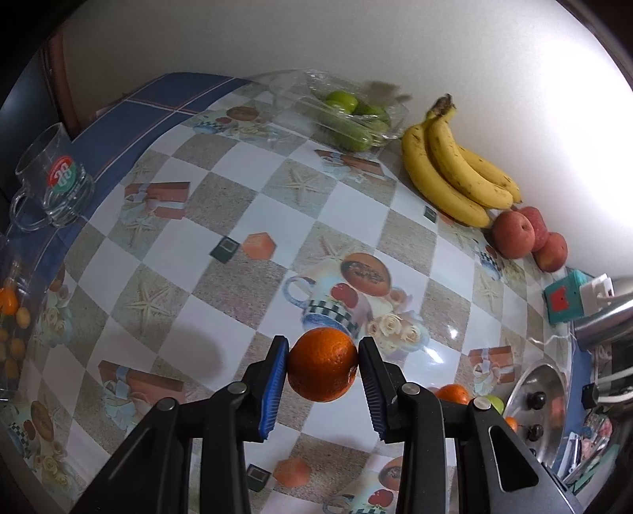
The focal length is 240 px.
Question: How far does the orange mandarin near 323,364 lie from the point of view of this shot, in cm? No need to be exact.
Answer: 10 cm

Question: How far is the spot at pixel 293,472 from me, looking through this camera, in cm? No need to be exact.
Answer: 15 cm

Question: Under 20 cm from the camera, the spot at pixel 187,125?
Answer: no

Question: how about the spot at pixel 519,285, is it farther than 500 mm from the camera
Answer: no

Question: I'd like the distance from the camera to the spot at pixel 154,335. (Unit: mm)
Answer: 167 mm

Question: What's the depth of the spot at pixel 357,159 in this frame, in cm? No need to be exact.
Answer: 29 cm

